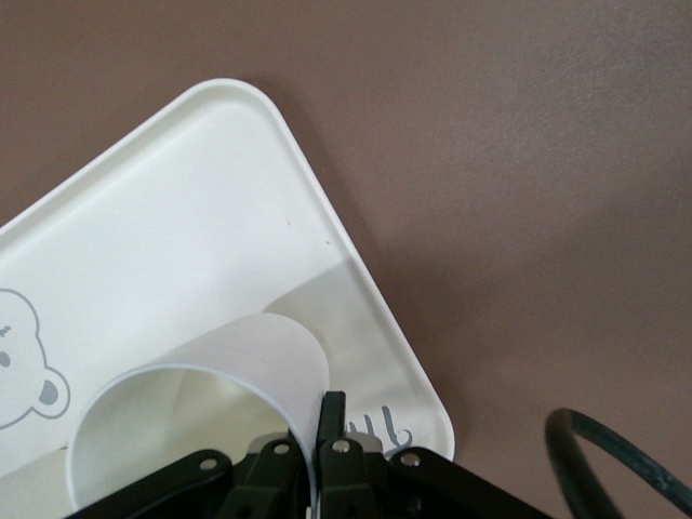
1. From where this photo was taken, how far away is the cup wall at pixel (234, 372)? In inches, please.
4.7 in.
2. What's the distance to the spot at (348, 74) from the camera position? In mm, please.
195 mm.
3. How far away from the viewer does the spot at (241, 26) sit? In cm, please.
20.2 cm.
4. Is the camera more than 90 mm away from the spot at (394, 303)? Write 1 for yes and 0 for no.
1
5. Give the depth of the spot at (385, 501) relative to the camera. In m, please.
0.107 m.
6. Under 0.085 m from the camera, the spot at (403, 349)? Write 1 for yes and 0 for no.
0
